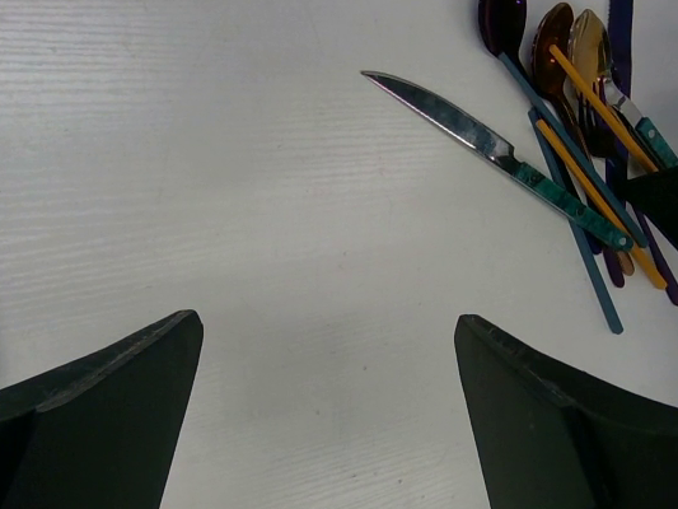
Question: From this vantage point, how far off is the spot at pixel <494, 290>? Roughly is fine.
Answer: Depth: 33 cm.

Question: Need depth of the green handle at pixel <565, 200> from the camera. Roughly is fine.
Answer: Depth: 33 cm.

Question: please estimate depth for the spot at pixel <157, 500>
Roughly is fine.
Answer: 12 cm.

